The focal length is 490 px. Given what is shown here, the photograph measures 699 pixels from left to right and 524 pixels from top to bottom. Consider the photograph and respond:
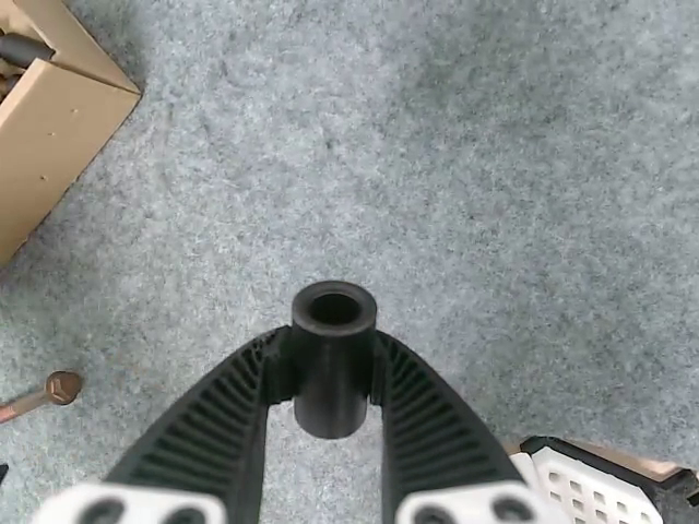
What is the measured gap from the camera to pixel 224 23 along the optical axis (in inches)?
10.46

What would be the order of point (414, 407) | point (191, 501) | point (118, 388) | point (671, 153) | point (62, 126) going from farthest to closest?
point (118, 388) > point (62, 126) > point (671, 153) > point (414, 407) > point (191, 501)

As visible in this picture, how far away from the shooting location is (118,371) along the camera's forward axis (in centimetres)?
29.7

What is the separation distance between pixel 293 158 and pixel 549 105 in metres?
0.131

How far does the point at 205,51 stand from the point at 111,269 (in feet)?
0.446

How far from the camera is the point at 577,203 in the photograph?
0.777ft

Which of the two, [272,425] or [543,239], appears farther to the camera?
[272,425]

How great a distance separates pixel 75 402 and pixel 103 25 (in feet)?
0.737

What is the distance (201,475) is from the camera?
83 mm

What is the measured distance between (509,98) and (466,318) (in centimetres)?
11.0

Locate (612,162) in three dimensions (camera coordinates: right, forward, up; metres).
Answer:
(0.118, 0.232, 0.047)

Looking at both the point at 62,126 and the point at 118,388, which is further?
the point at 118,388

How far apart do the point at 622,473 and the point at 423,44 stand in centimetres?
23.2

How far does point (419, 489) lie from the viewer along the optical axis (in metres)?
0.081

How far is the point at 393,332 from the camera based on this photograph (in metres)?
0.260

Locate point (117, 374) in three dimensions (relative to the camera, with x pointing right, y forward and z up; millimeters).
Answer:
(-146, 297, -68)

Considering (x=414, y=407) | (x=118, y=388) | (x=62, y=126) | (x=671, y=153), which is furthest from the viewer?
(x=118, y=388)

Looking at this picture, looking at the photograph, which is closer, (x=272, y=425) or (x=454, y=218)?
(x=454, y=218)

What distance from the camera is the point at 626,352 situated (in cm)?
23.7

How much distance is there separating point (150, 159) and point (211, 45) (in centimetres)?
7.2

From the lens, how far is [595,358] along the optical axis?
0.241 m

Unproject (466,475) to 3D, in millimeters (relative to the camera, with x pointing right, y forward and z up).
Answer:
(18, 83, -36)

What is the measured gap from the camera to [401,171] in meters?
0.252
